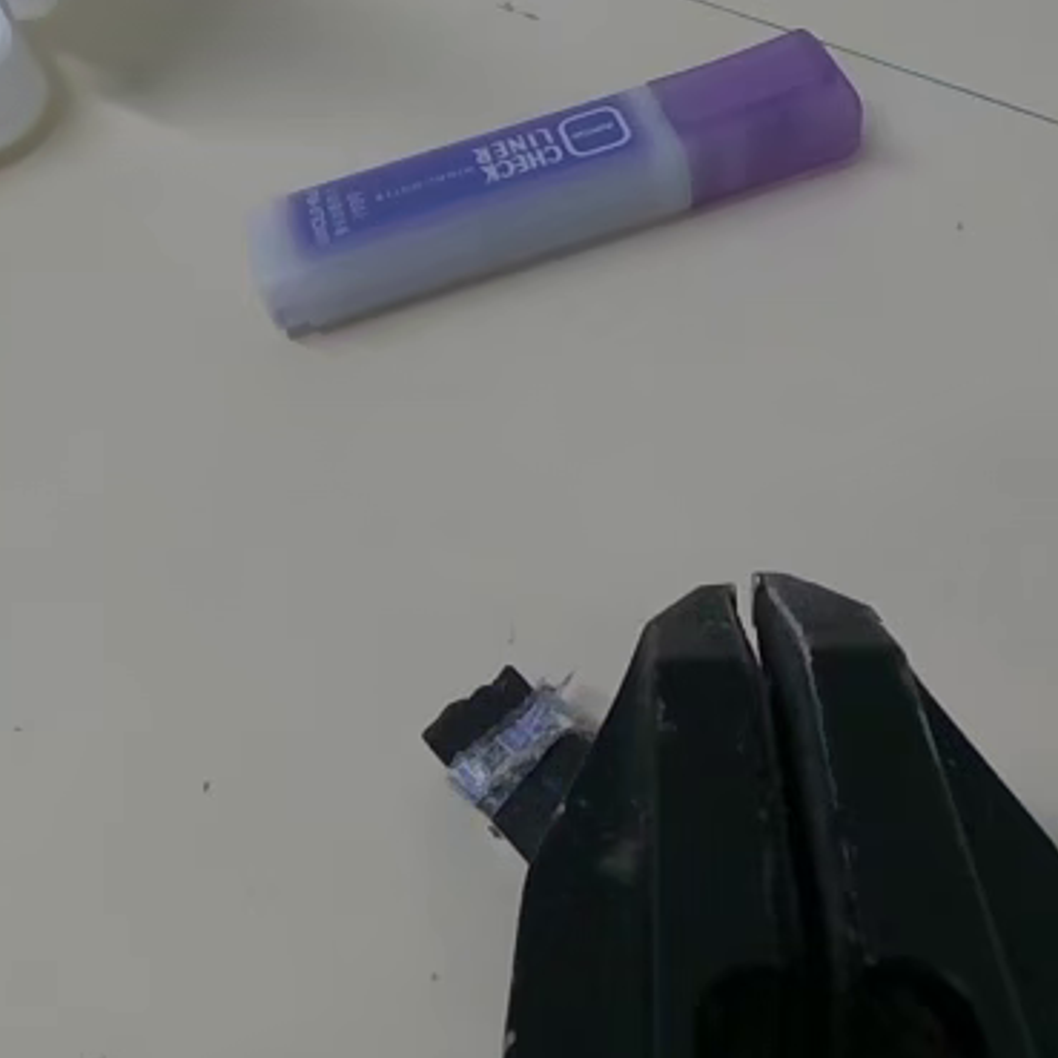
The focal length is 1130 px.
Q: Tell me the actual length of the purple marker.
1) 115 millimeters
2) 219 millimeters
A: 1) 115 millimeters
Q: How wide is the purple marker, for grasping purposes?
1) 13 millimeters
2) 25 millimeters
3) 49 millimeters
4) 97 millimeters
A: 2) 25 millimeters
